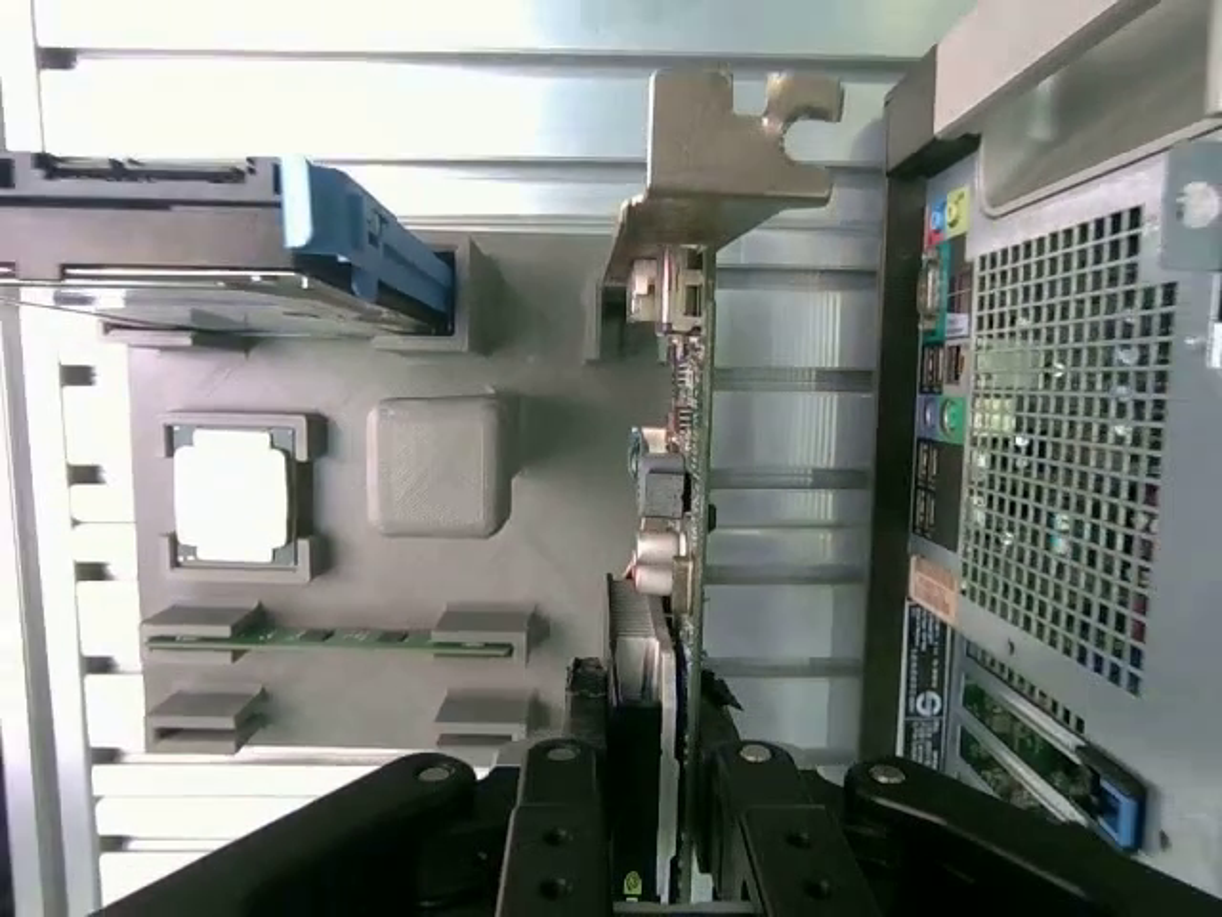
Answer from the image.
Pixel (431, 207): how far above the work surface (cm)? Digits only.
0.0
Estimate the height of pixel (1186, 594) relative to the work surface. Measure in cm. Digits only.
15.3
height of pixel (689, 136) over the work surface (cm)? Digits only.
20.0
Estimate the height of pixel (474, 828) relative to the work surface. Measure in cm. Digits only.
21.2
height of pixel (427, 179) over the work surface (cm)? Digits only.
0.0
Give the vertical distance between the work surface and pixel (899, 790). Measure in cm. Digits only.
20.9
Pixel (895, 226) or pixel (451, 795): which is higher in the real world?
pixel (451, 795)
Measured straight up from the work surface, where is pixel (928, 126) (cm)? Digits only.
5.1
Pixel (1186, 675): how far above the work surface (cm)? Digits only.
15.5
